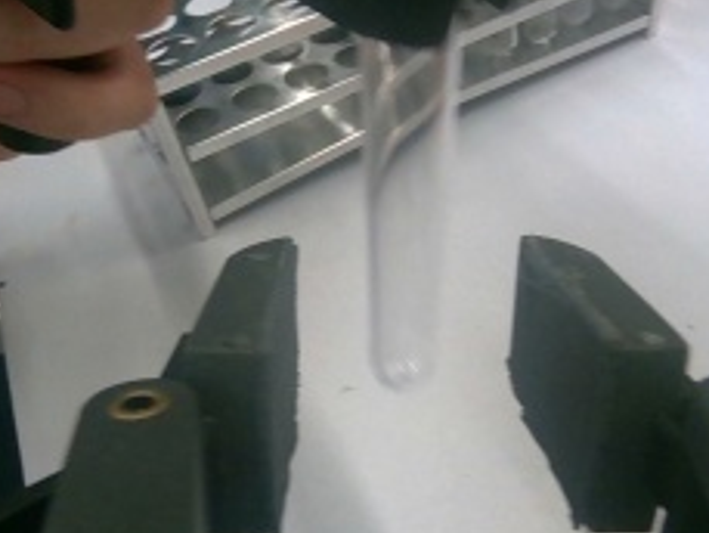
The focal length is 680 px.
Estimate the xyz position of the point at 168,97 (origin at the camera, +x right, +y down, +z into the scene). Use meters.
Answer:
(-0.074, -0.067, 0.272)

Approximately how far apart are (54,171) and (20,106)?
0.19 m

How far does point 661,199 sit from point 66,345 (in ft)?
0.76

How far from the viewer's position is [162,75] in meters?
0.23

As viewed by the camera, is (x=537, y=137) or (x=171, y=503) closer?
(x=171, y=503)

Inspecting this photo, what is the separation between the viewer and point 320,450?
205 mm

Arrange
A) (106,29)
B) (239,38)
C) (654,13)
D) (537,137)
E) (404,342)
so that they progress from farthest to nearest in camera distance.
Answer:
(654,13), (537,137), (239,38), (404,342), (106,29)

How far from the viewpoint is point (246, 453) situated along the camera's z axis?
0.08 meters

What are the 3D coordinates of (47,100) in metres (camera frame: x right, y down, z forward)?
(-0.071, -0.038, 0.159)

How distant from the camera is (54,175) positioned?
33.3 cm

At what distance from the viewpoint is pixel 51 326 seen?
26.1 centimetres

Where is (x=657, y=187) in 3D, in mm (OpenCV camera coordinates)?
(118, -30, 261)

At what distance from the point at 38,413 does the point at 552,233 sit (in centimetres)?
19.6

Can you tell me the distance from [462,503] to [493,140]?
0.17 metres

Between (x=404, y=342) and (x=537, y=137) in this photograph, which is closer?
(x=404, y=342)

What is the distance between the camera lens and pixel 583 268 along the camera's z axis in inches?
3.59

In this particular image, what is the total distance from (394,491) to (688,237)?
0.464 feet

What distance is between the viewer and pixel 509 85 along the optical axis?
1.064ft

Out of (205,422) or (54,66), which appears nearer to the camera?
(205,422)

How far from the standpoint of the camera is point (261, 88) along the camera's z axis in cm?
27.3

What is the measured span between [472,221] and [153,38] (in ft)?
0.45

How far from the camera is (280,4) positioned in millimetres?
257

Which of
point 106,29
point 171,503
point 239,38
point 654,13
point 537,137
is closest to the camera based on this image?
point 171,503
